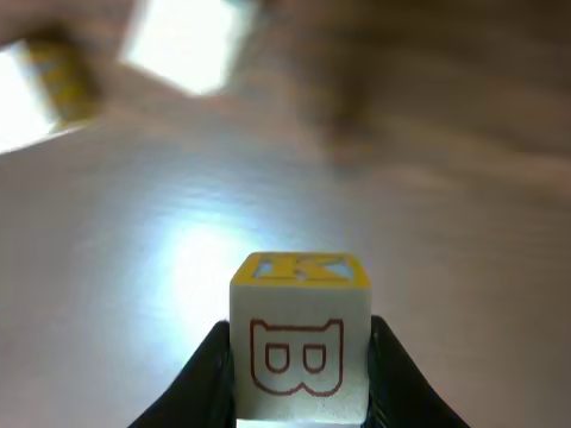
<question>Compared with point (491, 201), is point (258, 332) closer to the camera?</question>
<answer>yes</answer>
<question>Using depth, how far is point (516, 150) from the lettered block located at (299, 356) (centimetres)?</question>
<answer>13.4 cm</answer>
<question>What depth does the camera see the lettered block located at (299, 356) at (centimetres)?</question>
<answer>7.7 cm</answer>
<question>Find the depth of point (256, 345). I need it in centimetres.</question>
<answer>7.8 cm</answer>
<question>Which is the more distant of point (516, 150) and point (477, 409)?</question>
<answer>point (477, 409)</answer>
